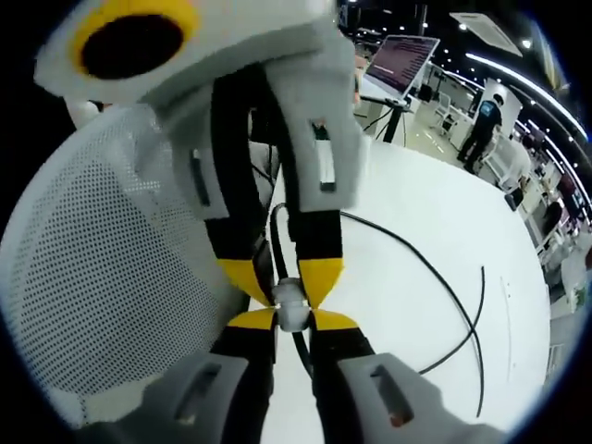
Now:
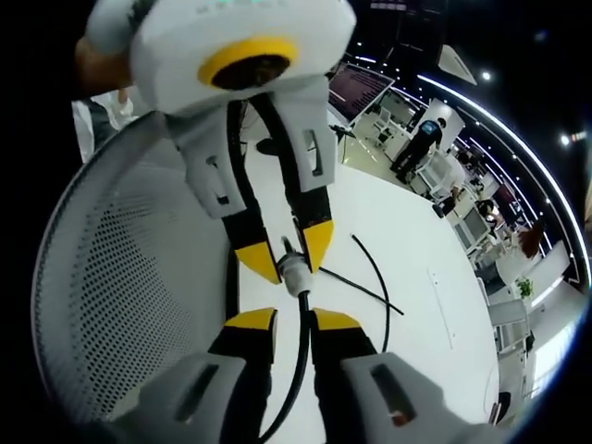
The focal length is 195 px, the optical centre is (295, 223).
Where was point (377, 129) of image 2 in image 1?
[440, 116]
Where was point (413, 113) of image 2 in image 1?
[471, 98]
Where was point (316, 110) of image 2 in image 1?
moved
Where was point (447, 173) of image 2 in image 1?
[513, 160]
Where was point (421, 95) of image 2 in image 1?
[475, 77]
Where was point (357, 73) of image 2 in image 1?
[400, 42]
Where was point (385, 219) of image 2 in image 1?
[456, 211]
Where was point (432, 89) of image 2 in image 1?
[483, 68]
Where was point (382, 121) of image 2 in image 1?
[443, 107]
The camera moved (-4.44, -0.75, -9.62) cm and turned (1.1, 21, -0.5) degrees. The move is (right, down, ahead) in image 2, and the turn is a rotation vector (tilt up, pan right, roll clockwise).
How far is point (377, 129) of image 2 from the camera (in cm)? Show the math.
Match in image 1: (440, 116)
Lens distortion: too large to triangulate
Estimated depth ≈ 429.7 cm
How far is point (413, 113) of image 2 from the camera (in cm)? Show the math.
Match in image 1: (471, 98)
Lens distortion: too large to triangulate
Estimated depth ≈ 461.6 cm
